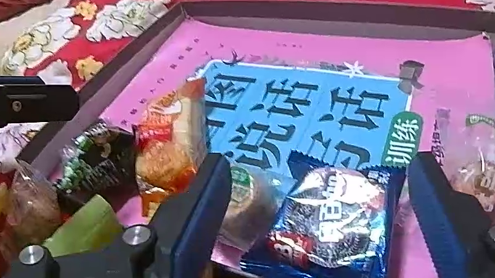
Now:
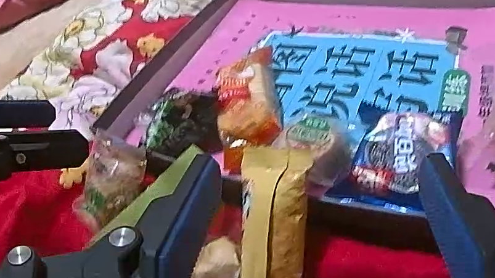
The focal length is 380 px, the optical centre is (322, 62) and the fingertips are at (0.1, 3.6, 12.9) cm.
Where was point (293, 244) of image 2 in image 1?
out of view
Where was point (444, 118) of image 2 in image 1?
[381, 178]
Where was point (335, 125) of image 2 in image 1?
[258, 178]
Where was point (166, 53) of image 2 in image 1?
[101, 78]
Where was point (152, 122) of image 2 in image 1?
[70, 160]
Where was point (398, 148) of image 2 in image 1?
[324, 212]
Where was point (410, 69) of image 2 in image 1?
[355, 109]
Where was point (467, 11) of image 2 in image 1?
[426, 43]
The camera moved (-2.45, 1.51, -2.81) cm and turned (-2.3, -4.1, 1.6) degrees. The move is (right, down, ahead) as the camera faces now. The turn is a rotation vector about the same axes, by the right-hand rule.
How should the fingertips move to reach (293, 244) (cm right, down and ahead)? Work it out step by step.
Match in image 1: out of view, so can't triangulate
Estimated depth ≈ 14.8 cm
Right of the camera ≈ -1.3 cm
Down from the camera ≈ 7.8 cm
Offset = (right, down, depth) - fingertips = (-1.3, 7.8, 14.8) - (0.1, 3.6, 12.9) = (-1.4, 4.2, 1.9) cm
Between the fingers? no
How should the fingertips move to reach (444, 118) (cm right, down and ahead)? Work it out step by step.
Match in image 1: (381, 178)
Lens distortion: small
Corrected for the turn = (381, 178) rotated by (2.3, 4.1, -1.6) degrees = (411, 161)
Parallax in y = 161 - 118 = 43 px
Pixels from centre = 161 - 62 = 99 px
Depth = (focal length · move down - pixels from centre · move ahead) / parallax = (380 · 1.51 - 99 · (-2.81)) / 43 = (573.8 - (-278.19)) / 43 = 851.99 / 43 = 19.8 cm
Right of the camera ≈ 6.6 cm
Down from the camera ≈ 3.1 cm
Offset = (right, down, depth) - fingertips = (6.6, 3.1, 19.8) - (0.1, 3.6, 12.9) = (6.5, -0.5, 6.9) cm
Between the fingers? no
